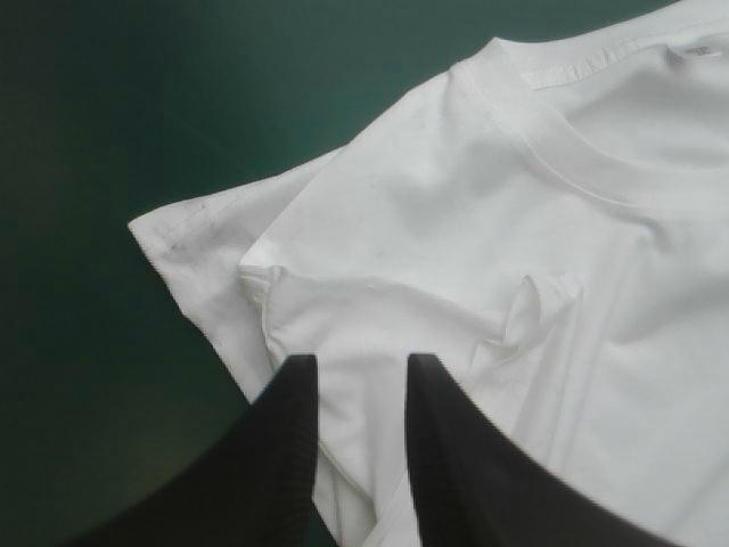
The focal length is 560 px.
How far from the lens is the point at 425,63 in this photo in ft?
0.881

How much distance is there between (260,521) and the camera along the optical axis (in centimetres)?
6.2

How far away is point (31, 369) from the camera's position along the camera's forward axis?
261mm

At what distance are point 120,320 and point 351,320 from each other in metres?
0.108

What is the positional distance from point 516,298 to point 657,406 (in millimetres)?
79

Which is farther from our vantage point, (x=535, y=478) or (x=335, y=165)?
(x=335, y=165)

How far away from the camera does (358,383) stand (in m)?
0.241

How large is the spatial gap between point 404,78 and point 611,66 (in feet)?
0.303

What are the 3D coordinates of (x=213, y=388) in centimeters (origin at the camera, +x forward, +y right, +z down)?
(25.7, -6.7, 6.5)

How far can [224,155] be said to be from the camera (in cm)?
26.8

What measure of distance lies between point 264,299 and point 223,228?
40 millimetres

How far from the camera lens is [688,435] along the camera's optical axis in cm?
24.8

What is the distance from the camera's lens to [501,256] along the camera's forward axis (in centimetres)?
25.5

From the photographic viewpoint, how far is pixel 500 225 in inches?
10.10

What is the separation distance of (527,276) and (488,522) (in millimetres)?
195

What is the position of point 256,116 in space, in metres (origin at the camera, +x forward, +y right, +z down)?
(0.269, -0.049, -0.061)

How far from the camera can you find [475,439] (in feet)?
0.272

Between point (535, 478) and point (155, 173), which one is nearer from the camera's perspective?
point (535, 478)

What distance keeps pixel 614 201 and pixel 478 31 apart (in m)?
0.101

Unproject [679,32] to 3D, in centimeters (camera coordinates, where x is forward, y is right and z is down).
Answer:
(26.0, 14.6, -9.7)

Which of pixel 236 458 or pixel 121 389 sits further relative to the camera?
pixel 121 389
